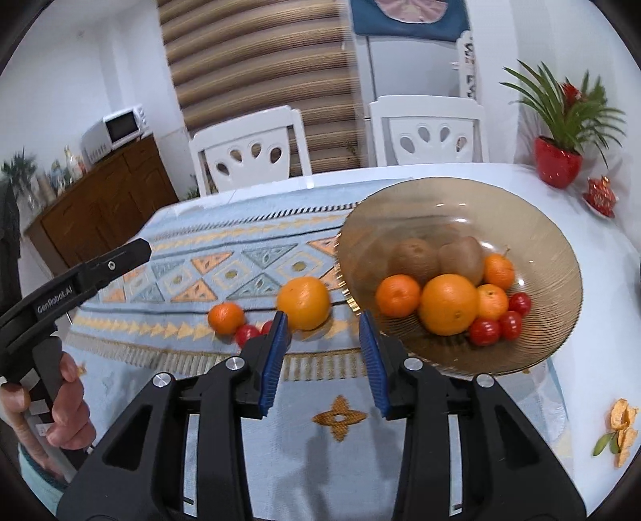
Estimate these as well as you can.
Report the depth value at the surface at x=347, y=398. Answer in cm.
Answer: Somewhere near 19.3 centimeters.
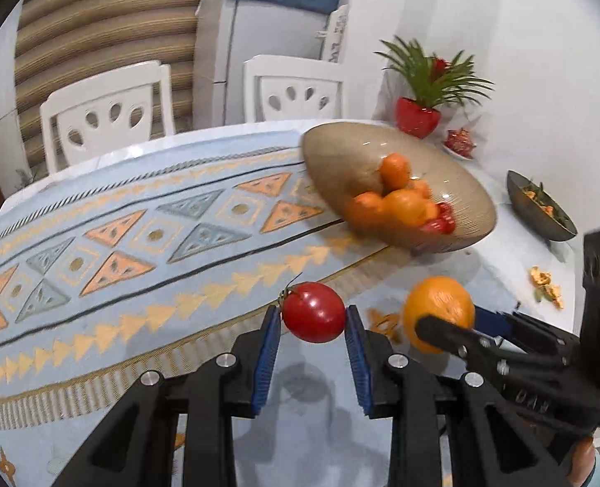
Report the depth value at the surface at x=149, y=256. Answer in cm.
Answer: Somewhere near 22.2 centimeters.
